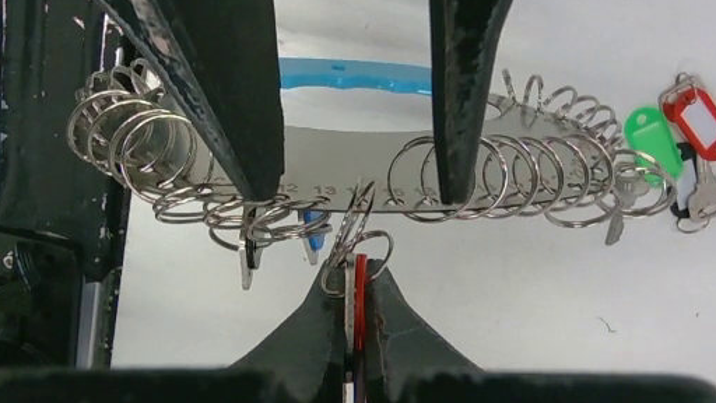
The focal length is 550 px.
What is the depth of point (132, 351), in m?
0.357
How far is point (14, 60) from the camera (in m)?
0.280
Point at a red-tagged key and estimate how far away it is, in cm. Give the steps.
Pixel: (687, 104)
Edge pixels: (683, 132), (715, 105)
Span in the image = sqrt((715 - 683)^2 + (132 - 105)^2) = 42 px
Real span: about 2.2 cm
Depth = focal length * real span / span in the image = 550 * 2.2 / 42 = 28.8 cm
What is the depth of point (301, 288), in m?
0.339
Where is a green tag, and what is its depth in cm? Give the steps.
Pixel: (646, 129)
Edge pixels: (630, 117), (680, 154)
Span in the image = sqrt((680 - 630)^2 + (154 - 117)^2) = 62 px
Real span: about 3.6 cm
Depth = focal length * real span / span in the image = 550 * 3.6 / 62 = 31.9 cm
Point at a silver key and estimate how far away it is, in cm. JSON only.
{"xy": [708, 202], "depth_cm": 31.6}
